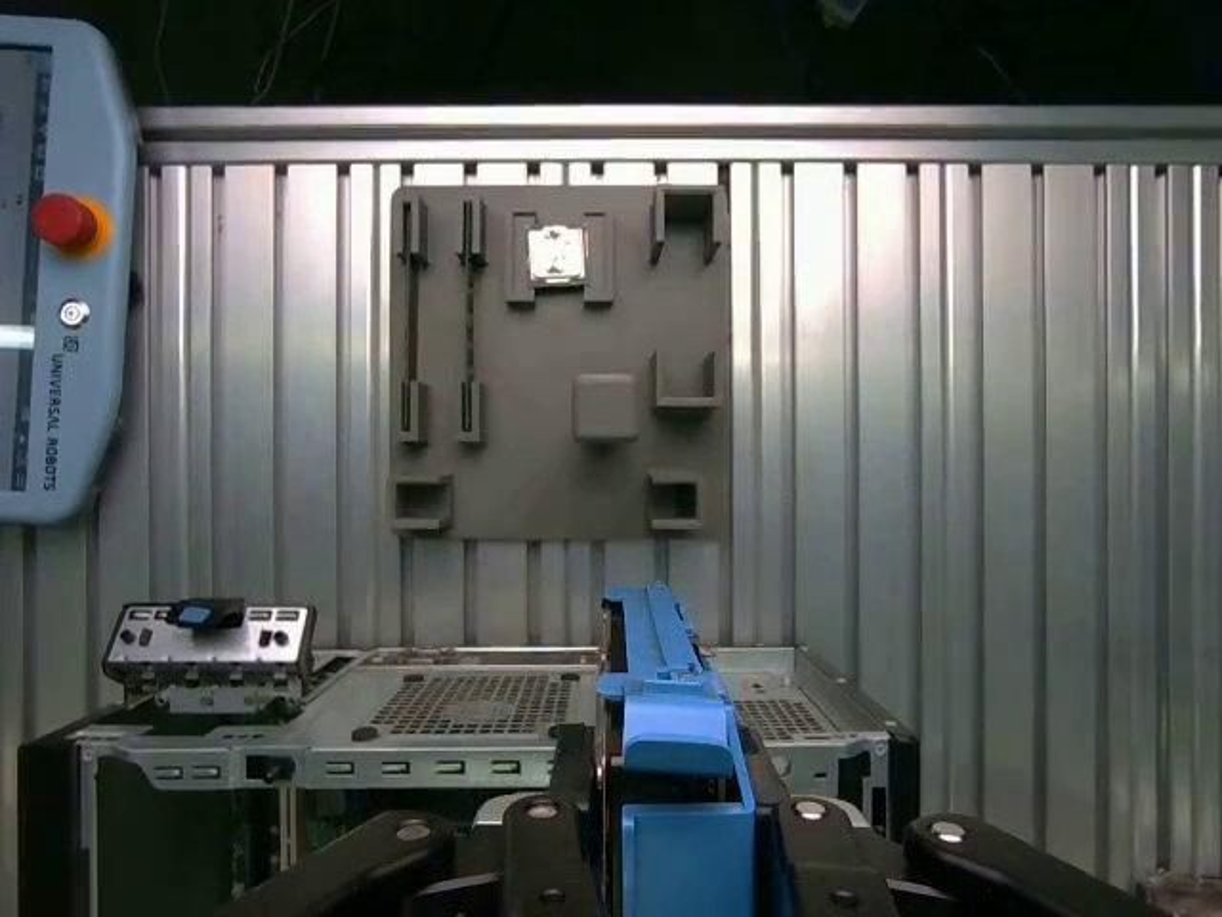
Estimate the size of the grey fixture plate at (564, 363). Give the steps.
Physical size ≈ 21.7 cm
Opposite edges: (559, 186), (559, 541)
Apparent size = 541 − 186 = 355 px
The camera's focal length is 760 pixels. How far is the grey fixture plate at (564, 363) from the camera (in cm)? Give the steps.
Depth = focal length × physical size / apparent size = 760 × 21.7 / 355 = 46.5 cm
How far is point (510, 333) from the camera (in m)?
0.46
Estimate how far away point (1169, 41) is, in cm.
130.2
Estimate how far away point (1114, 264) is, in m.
0.47
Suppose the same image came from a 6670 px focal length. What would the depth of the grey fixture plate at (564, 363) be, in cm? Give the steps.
Depth = focal length × physical size / apparent size = 6670 × 21.7 / 355 = 407.7 cm
